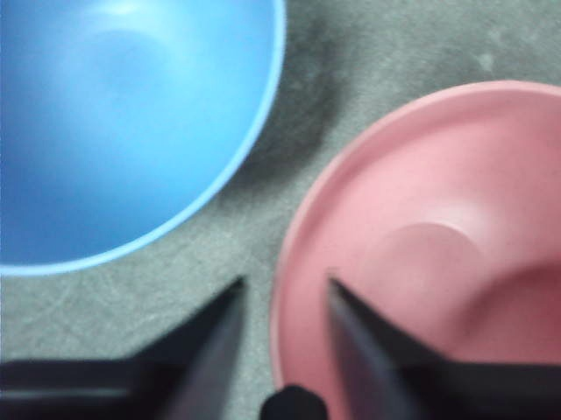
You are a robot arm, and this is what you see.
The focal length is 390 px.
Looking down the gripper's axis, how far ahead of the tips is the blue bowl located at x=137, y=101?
About 7.5 centimeters

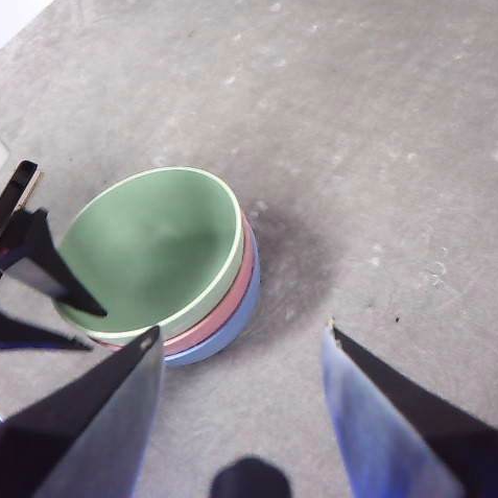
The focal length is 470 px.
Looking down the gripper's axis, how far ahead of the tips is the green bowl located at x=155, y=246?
About 27.7 centimeters

